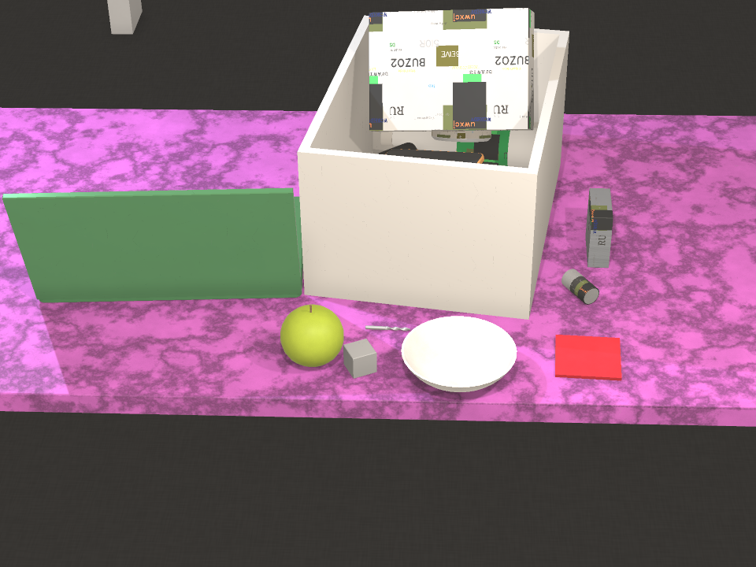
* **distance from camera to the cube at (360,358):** 5.9 ft
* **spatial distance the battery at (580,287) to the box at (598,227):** 0.3 ft
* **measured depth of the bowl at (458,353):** 6.1 ft
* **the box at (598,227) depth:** 6.5 ft
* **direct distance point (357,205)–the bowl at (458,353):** 0.7 ft
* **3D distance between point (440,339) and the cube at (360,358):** 0.4 ft
